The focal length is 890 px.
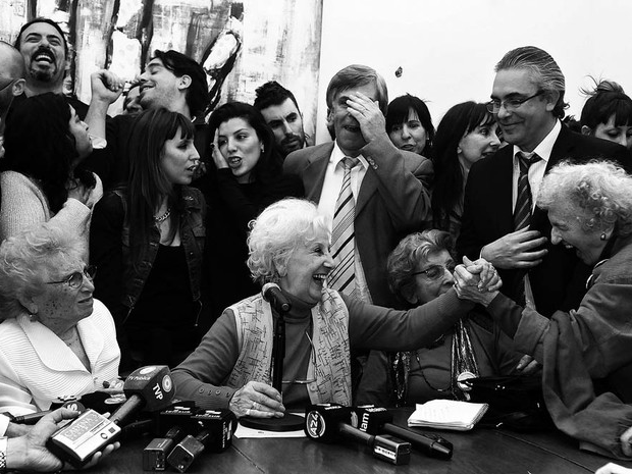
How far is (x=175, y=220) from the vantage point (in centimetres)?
395

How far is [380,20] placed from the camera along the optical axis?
5.44 m

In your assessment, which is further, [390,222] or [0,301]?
[390,222]

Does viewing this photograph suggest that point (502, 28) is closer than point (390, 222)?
No

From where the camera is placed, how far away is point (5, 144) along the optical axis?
366 cm

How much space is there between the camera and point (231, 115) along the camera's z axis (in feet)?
14.0

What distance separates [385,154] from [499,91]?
57 centimetres

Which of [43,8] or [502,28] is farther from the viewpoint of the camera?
[502,28]

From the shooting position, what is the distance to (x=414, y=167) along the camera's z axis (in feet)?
14.2

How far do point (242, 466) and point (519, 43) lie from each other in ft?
13.7

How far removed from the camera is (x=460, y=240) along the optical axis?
4049 millimetres

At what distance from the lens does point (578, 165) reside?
10.9 feet

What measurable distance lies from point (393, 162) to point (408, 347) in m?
0.90

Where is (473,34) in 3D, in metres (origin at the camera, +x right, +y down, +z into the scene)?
(1.02, -1.32, 5.77)

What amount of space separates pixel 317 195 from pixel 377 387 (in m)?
1.00

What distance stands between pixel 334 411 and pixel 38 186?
5.39 feet

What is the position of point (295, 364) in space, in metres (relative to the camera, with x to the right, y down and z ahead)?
(-0.08, 0.47, 3.32)

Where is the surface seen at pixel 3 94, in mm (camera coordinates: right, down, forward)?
(-1294, -591, 3709)

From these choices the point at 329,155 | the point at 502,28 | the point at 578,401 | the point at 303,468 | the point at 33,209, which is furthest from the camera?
the point at 502,28

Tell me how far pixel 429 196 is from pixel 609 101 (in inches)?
53.2

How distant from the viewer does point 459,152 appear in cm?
453

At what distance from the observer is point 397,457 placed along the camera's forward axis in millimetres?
2565

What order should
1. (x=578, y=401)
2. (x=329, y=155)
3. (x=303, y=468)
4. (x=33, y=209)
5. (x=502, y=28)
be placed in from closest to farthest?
(x=303, y=468), (x=578, y=401), (x=33, y=209), (x=329, y=155), (x=502, y=28)
